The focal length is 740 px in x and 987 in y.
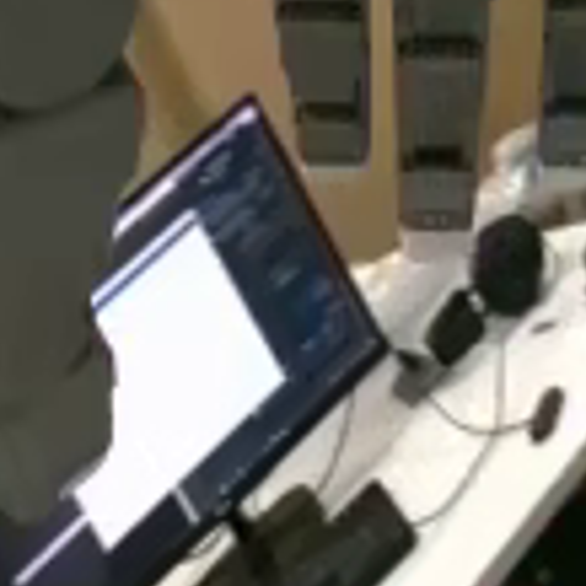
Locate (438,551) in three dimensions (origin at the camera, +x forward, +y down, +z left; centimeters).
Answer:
(73.2, 19.9, -14.8)

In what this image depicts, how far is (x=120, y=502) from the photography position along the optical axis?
96.0cm

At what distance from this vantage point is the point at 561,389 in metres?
0.789

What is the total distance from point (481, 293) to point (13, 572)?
677mm

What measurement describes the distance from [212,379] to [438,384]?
31.9 cm

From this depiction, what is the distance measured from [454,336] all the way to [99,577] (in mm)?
532

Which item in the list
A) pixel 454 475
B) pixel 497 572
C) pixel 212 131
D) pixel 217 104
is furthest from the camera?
pixel 217 104

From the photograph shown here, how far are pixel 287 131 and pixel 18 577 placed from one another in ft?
6.034

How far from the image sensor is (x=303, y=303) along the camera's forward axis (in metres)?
1.002

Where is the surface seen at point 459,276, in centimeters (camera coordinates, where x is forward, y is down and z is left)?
(114.5, -1.9, -26.4)

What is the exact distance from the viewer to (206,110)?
8.409 feet

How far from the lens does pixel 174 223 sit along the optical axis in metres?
0.995

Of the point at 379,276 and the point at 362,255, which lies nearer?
the point at 379,276

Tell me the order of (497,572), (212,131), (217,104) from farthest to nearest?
(217,104)
(212,131)
(497,572)

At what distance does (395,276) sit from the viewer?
107.2cm

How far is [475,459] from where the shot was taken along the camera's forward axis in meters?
0.819

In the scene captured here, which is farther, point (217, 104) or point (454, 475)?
point (217, 104)

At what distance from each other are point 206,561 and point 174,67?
1706mm

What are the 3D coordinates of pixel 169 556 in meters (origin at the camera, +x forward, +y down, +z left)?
(0.960, 0.254, 0.155)

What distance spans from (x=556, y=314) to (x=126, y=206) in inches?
22.59

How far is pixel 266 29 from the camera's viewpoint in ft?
8.562

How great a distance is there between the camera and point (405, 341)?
112.2 cm

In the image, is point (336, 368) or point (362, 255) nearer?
point (336, 368)
